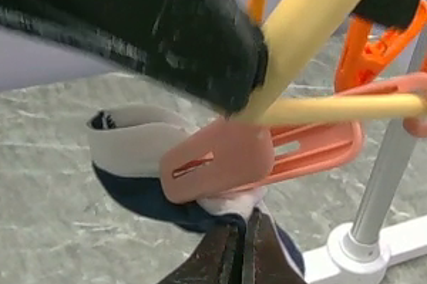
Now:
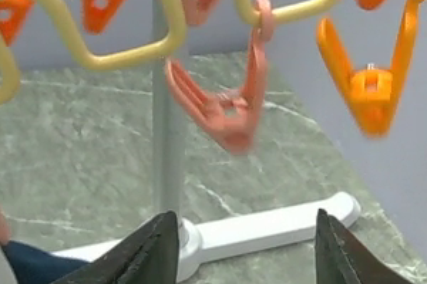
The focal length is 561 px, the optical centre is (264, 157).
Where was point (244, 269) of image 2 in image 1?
[425, 270]
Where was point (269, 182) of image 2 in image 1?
[421, 177]
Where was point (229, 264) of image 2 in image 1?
[411, 266]
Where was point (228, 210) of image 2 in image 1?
[394, 211]
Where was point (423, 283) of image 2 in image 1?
out of view
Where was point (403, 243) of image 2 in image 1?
out of view
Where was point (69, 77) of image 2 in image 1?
hidden
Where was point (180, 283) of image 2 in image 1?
out of view
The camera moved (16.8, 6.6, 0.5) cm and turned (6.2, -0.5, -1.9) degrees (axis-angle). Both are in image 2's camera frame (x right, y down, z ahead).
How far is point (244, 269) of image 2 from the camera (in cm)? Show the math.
Same point in image 1: (425, 270)
Lens distortion: small
With the camera's turn undone = (425, 270) rotated by (-6.2, 0.5, 1.9) degrees = (430, 341)
Parallax in x = 430 - 244 = 186 px
Pixels from centre = 430 - 264 = 166 px
Depth = (focal length × move right - pixels from centre × move ahead) / parallax = (561 × 16.8 - 166 × 0.5) / 186 = (9424.8 - 83) / 186 = 9341.8 / 186 = 50.2 cm
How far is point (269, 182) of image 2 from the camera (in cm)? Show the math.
Same point in image 1: (421, 177)
Lens distortion: small
With the camera's turn undone = (421, 177) rotated by (-6.2, 0.5, 1.9) degrees = (426, 244)
Parallax in x = 426 - 269 = 157 px
Pixels from centre = 426 - 264 = 162 px
Depth = (focal length × move right - pixels from centre × move ahead) / parallax = (561 × 16.8 - 162 × 0.5) / 157 = (9424.8 - 81) / 157 = 9343.8 / 157 = 59.5 cm
